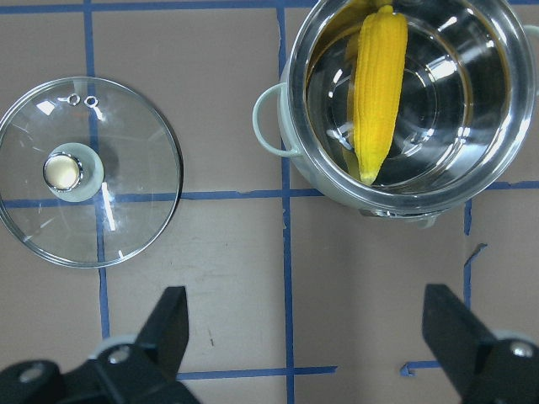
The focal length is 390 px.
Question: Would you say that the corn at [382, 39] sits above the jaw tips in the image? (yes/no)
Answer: Yes.

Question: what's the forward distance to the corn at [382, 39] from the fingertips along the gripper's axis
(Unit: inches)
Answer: 11.3 inches forward.

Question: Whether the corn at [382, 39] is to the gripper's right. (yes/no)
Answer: yes

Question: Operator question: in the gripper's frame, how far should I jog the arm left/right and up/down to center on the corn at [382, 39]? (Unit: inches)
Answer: 3.6 inches right, then 5.9 inches up.

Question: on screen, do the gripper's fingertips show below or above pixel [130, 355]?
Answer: Above.

